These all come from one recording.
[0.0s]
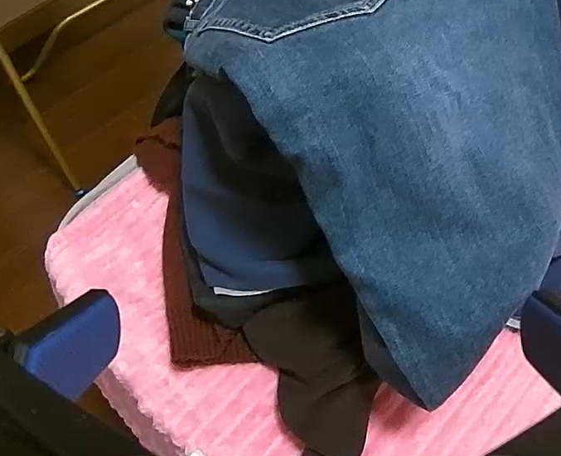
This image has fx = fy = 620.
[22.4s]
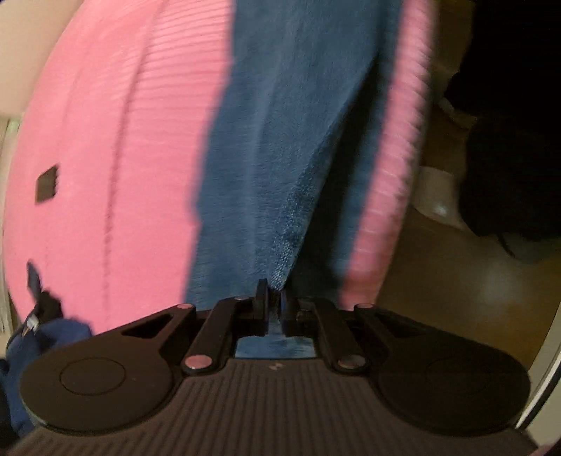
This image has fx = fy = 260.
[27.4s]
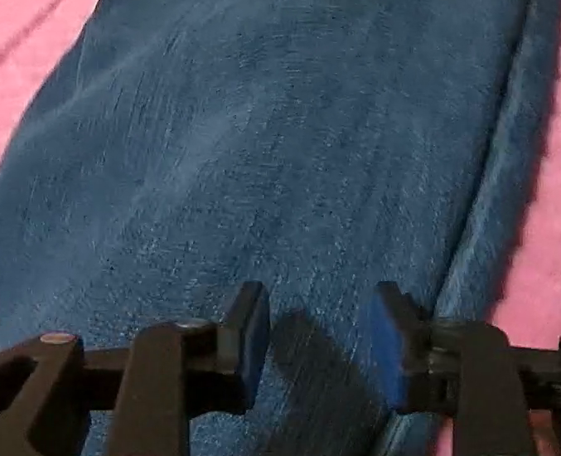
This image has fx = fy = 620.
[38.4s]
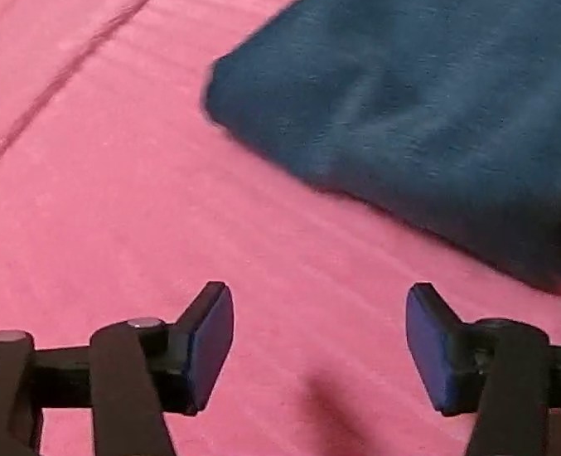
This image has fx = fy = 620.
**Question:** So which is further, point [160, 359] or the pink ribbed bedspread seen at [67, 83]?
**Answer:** The more distant is the pink ribbed bedspread seen at [67, 83].

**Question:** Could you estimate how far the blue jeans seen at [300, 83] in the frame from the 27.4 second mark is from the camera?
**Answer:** 0.233 metres or so.

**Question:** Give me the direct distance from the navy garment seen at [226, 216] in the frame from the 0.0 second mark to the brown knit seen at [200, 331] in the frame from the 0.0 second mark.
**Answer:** Straight line: 0.103 metres.

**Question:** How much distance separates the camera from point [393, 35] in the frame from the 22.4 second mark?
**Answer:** The depth is 0.119 metres.

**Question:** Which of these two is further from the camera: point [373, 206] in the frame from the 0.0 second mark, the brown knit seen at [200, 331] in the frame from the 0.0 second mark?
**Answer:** The brown knit seen at [200, 331] in the frame from the 0.0 second mark sits farther back.

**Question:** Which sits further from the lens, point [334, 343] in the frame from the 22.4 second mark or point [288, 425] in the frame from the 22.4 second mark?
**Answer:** My answer is point [334, 343] in the frame from the 22.4 second mark.

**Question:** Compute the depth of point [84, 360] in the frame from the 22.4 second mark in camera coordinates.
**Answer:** It's 0.047 metres away.

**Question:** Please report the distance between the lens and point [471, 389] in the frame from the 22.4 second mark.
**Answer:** 0.039 metres from the camera.

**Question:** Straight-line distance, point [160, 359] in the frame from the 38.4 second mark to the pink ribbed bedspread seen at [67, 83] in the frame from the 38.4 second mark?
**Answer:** Approximately 0.375 metres.

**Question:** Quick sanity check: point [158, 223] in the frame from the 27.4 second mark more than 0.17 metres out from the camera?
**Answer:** yes

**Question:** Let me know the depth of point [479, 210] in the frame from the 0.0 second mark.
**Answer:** 0.402 metres from the camera.

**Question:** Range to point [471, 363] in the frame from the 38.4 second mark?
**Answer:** I'd say 0.098 metres.

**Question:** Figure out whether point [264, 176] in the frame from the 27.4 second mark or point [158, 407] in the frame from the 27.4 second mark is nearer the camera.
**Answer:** That's point [158, 407] in the frame from the 27.4 second mark.

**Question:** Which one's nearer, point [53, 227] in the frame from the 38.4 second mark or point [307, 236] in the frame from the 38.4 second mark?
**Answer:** Point [307, 236] in the frame from the 38.4 second mark, it seems.

